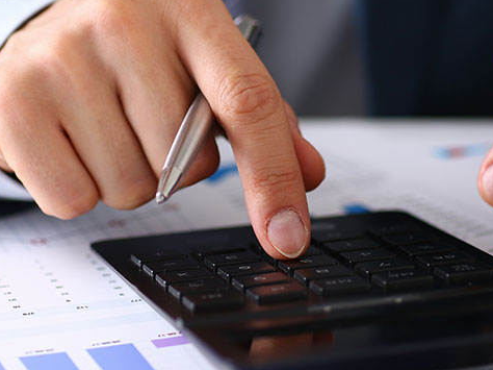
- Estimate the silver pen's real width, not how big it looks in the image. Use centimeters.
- About 1.1 cm.
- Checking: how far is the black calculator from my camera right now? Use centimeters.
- About 34.6 cm.
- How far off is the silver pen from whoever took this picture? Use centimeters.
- About 41.5 cm.
